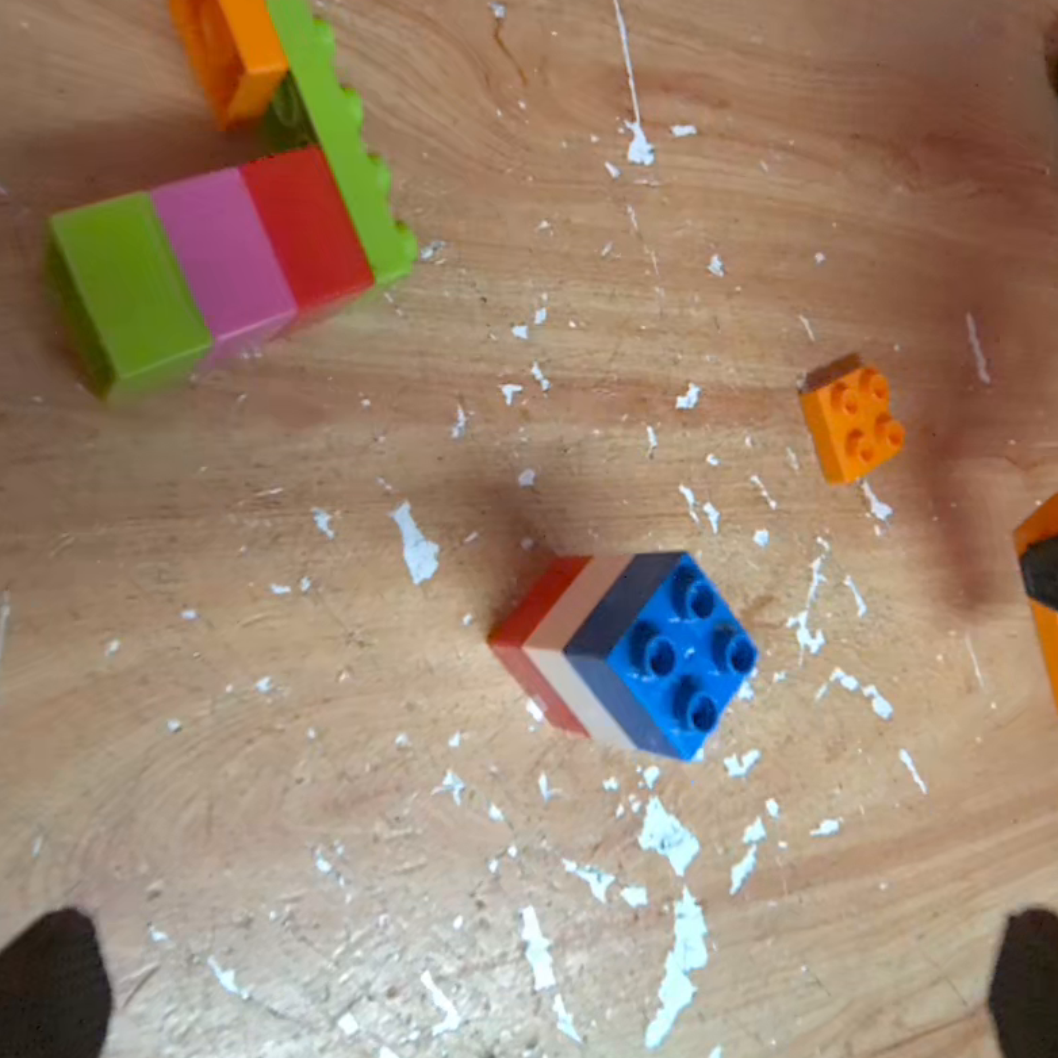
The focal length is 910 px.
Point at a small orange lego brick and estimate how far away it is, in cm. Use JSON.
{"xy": [858, 436], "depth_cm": 30.8}
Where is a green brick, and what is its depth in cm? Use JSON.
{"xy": [137, 322], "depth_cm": 17.8}
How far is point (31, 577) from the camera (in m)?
0.191
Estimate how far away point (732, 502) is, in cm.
29.2
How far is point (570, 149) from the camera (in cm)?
27.7
